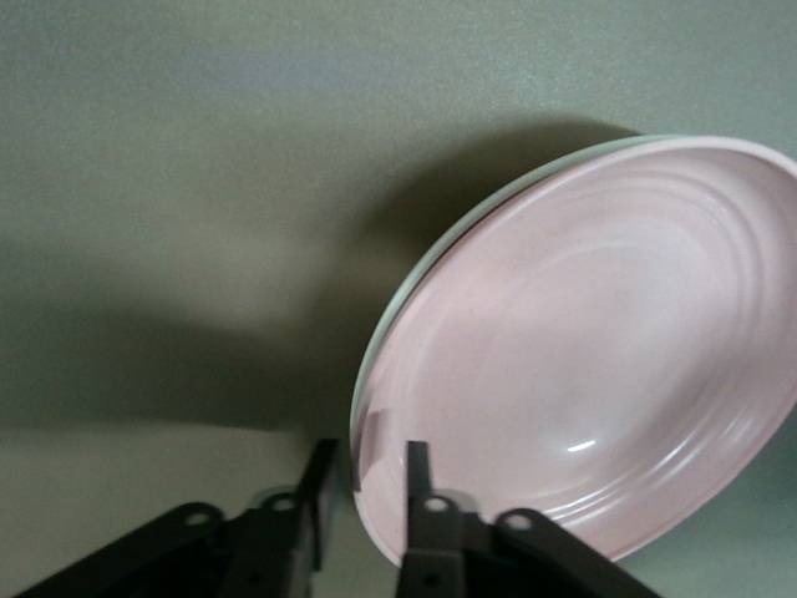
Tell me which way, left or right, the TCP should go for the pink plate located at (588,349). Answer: right
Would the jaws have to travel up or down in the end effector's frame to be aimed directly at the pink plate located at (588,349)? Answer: up
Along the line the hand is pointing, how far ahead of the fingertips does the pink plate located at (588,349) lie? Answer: about 0.9 inches
